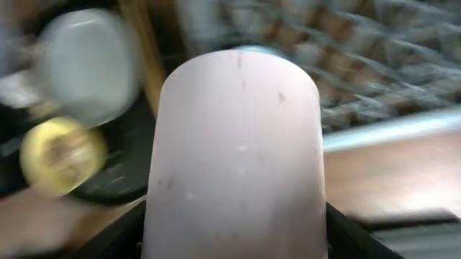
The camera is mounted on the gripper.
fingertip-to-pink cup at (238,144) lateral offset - right: 0.3 cm
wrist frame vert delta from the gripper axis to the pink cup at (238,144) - up: 4.1 cm
